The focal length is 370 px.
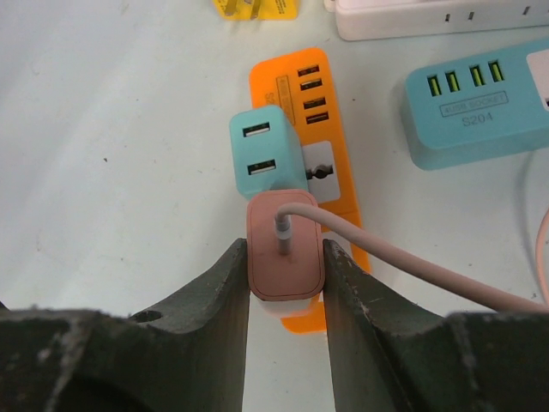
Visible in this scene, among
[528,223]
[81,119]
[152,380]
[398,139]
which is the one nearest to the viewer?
[152,380]

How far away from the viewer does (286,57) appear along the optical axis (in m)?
0.219

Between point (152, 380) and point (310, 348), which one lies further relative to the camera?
point (310, 348)

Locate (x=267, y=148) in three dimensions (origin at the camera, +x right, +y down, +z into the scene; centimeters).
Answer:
(-0.3, -2.5, 15.8)

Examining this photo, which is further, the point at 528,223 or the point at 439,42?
the point at 439,42

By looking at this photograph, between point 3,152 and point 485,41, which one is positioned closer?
point 485,41

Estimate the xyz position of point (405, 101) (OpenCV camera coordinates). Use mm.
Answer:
(74, -59, 204)

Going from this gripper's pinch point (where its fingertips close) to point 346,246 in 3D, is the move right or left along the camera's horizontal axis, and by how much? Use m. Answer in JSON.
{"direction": "right", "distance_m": 0.032}

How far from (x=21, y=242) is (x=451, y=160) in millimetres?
299

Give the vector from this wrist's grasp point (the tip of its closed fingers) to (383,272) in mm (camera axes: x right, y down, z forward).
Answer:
(56, 20, 55)

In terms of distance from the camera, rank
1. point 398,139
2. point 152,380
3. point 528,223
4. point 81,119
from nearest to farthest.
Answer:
point 152,380 → point 528,223 → point 398,139 → point 81,119

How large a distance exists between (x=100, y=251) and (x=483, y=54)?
0.263 metres

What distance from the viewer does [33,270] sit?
26.7 centimetres

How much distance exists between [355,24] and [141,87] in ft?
0.537

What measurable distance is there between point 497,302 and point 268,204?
0.079m

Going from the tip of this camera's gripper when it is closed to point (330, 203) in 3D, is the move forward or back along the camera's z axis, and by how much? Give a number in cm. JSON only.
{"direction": "forward", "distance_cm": 4.1}

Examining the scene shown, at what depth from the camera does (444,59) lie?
22.6cm

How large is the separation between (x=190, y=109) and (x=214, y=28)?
0.223 feet

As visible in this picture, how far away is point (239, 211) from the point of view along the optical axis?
23.6 cm

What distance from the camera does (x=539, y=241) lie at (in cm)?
18.6

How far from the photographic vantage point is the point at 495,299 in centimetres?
7.9

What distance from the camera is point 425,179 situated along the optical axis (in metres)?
0.211

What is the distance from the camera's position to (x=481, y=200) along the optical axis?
0.200 metres

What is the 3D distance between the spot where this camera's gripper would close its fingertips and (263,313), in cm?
8.1

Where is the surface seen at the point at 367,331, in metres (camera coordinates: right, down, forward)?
(0.017, 0.023, 0.067)

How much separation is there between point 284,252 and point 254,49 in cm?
19.0

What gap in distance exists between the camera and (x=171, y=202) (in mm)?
251
